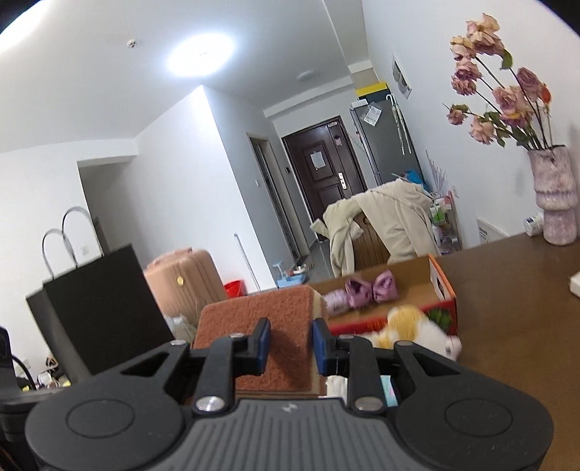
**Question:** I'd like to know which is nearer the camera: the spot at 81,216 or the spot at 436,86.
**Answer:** In the depth comparison of the spot at 81,216 and the spot at 436,86, the closer one is the spot at 436,86.

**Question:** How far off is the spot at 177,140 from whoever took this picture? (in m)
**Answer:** The depth of the spot at 177,140 is 2.81 meters.

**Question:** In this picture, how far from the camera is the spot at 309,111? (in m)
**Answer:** Along the camera's viewing axis, the spot at 309,111 is 4.18 meters out.

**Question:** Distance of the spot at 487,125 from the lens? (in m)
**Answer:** Measured from the camera, the spot at 487,125 is 0.45 meters away.

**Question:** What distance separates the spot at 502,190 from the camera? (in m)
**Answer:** From the lens, the spot at 502,190 is about 0.83 meters away.

